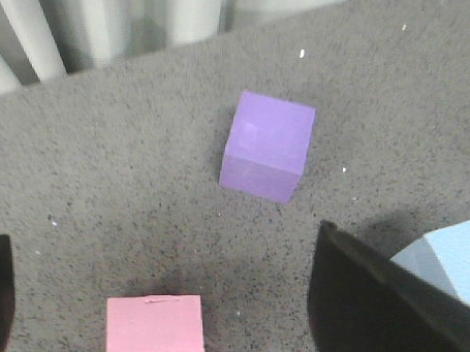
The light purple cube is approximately 59 millimeters in width.
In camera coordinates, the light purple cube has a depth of 379 millimeters.
